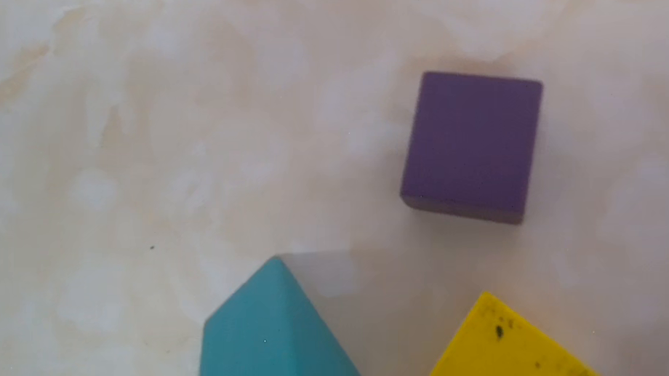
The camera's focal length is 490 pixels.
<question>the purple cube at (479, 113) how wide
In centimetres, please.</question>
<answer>2.9 cm.</answer>
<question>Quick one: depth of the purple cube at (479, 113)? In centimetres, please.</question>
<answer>11.6 cm.</answer>
